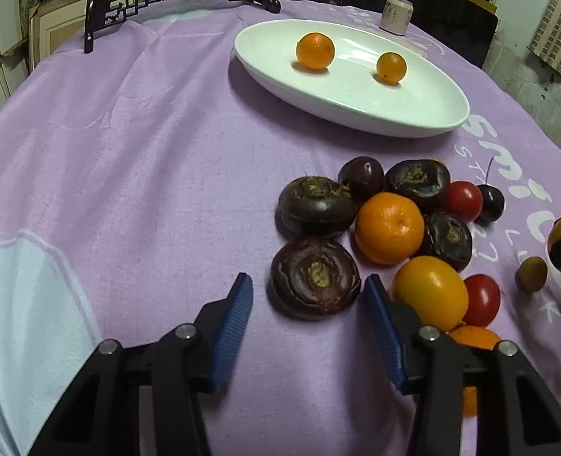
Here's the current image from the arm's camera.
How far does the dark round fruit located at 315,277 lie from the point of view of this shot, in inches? 4.6in.
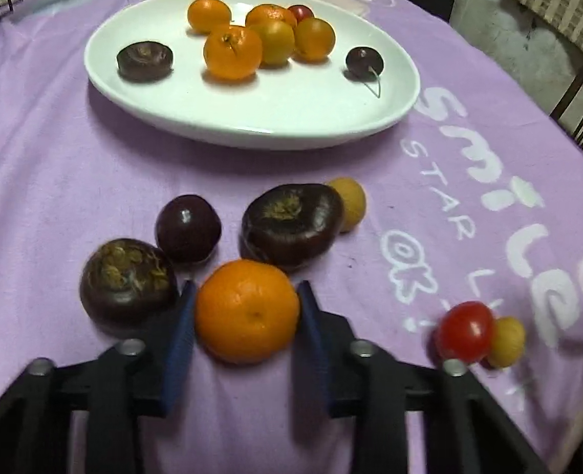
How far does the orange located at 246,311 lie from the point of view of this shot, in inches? 4.0in.
